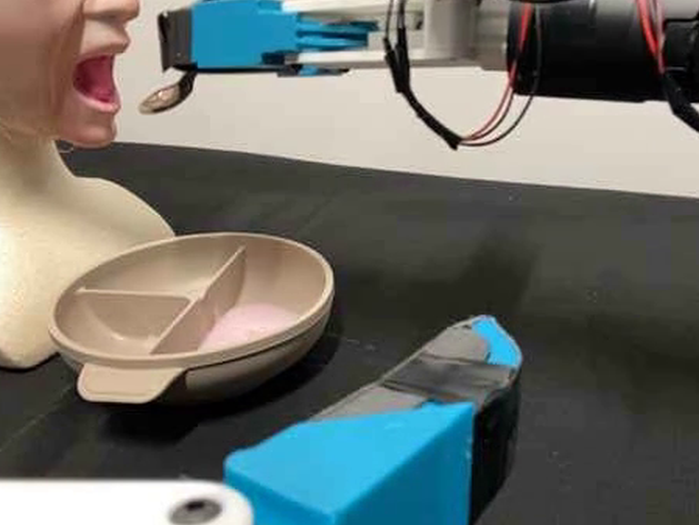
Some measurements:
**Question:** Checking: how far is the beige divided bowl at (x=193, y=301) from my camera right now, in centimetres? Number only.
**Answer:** 41.3

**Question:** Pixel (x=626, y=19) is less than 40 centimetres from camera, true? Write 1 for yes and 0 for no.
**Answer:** 1

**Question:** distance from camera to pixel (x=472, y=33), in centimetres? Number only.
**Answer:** 32.7

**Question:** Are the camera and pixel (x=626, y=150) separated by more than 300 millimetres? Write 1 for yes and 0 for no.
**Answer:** 1

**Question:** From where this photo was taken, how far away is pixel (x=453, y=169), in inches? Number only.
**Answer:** 28.4

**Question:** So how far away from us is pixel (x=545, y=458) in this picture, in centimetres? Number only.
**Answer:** 34.1

